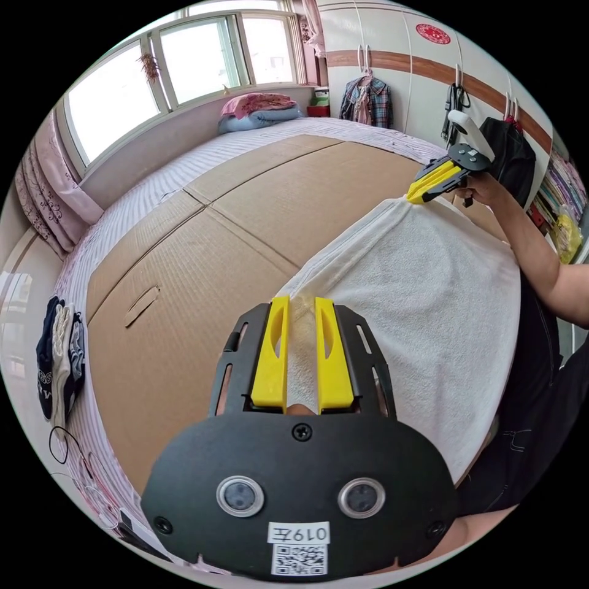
Q: How far does the camera sit from the surface at column 203, row 269 in centimeters? Leave out the unit.
A: 39
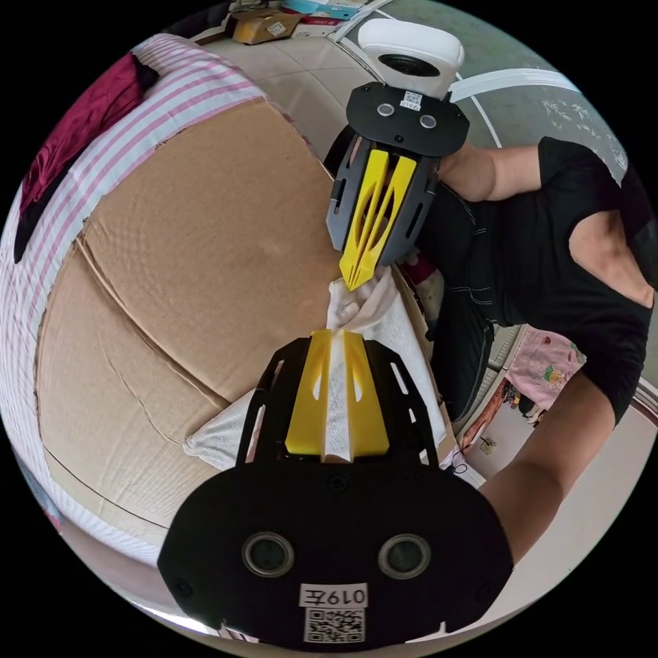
Q: How far does the camera sit from the surface at column 309, row 293 in centimeters? Leave out the unit.
A: 30
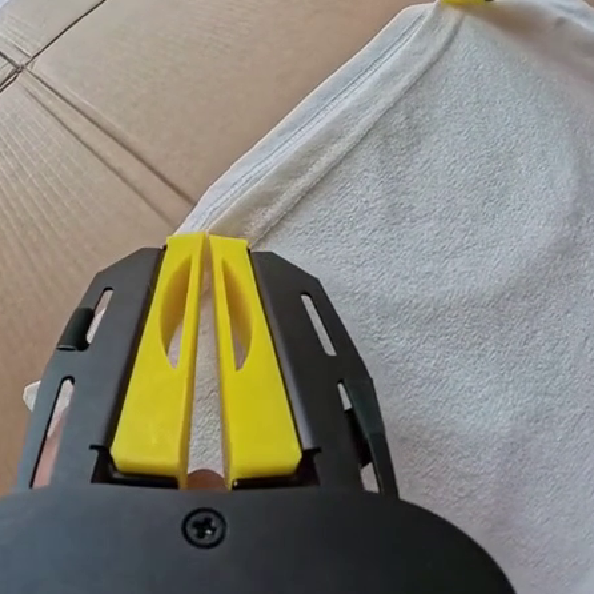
Q: How far does the camera sit from the surface at column 373, row 108 in centimeters? Leave out the unit.
A: 33
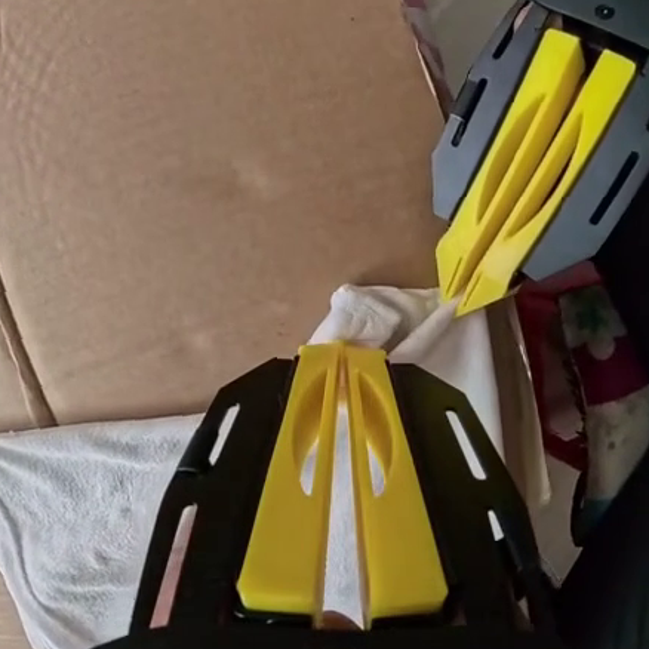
Q: How far does the camera sit from the surface at column 255, row 240 in centimeters? Leave out the unit.
A: 30
